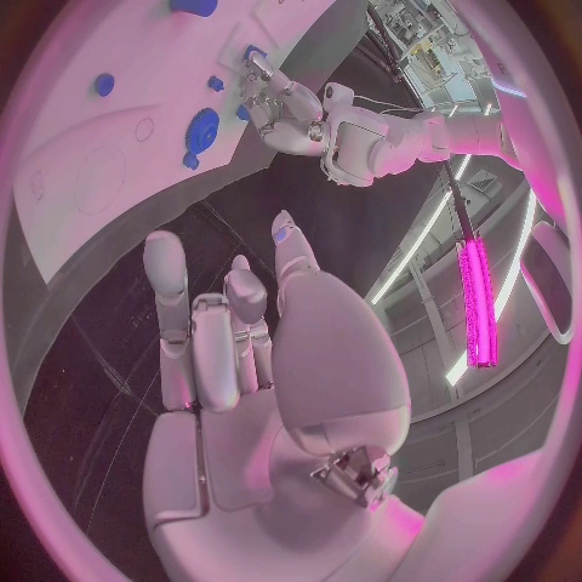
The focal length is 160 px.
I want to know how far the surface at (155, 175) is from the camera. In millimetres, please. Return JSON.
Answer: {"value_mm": 161}
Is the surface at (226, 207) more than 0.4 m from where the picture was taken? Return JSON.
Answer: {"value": true}
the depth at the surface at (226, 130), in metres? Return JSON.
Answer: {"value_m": 0.241}
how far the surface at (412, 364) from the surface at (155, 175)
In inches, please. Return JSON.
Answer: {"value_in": 129.6}
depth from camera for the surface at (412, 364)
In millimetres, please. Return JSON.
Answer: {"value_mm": 2183}
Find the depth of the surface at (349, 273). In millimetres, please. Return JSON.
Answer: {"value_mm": 1213}
